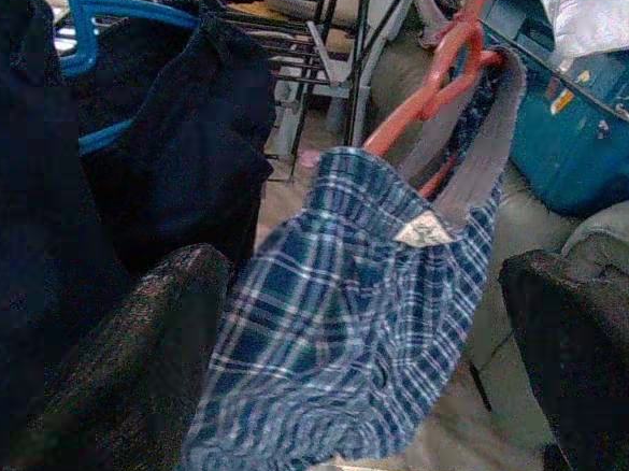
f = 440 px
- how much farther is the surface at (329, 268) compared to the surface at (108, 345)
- Roughly 123 mm
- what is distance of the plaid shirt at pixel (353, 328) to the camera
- Roughly 205 mm
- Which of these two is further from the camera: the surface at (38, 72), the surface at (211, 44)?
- The surface at (211, 44)
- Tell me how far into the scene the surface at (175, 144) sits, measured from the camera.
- Roughly 281 mm
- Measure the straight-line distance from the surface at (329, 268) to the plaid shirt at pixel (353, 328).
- Roughly 37 mm
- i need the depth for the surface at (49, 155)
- Roughly 181 mm
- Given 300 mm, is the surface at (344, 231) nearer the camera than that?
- Yes
